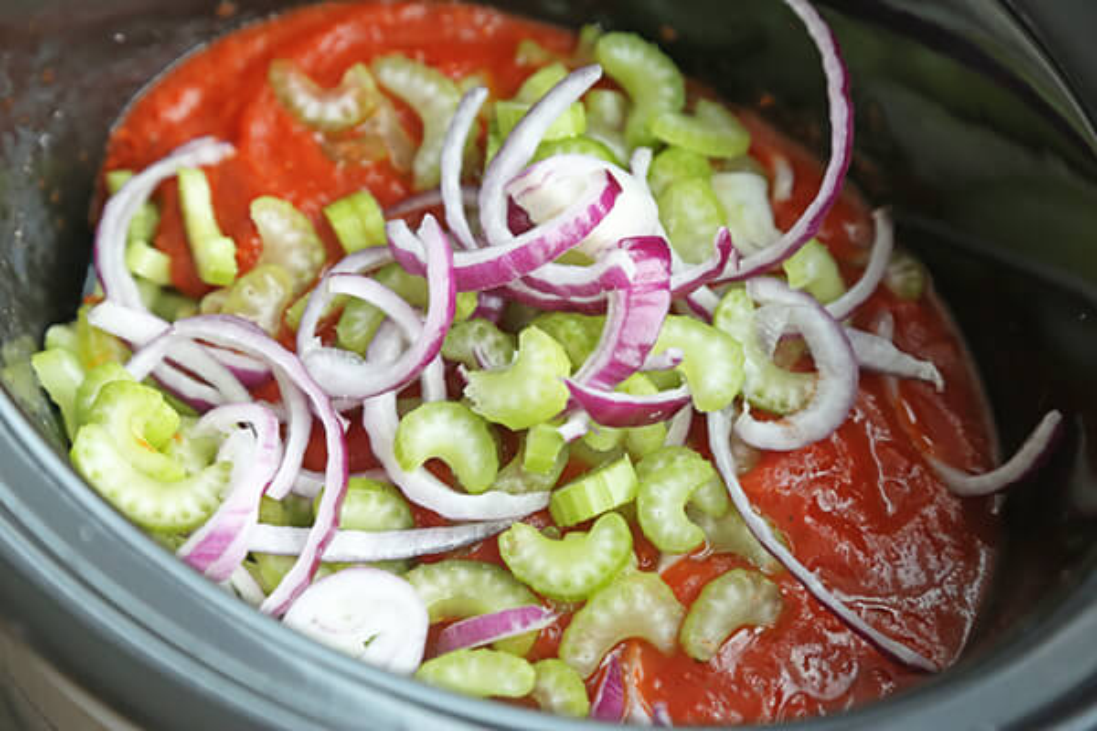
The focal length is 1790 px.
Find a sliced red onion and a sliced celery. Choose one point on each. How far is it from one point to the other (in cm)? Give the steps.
Sliced red onion: at (319, 406), depth ≈ 35.9 cm
Sliced celery: at (472, 594), depth ≈ 34.7 cm
Offset across the image ≈ 4.8 cm
Depth offset = 35.9 - 34.7 = 1.2 cm
Total distance = √(offset across the image² + depth offset²) = √(4.8² + 1.2²) = 4.9 cm
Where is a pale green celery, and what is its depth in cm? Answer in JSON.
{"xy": [130, 481], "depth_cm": 33.3}
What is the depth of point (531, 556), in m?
0.345
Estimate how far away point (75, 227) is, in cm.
42.5
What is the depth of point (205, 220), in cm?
40.6
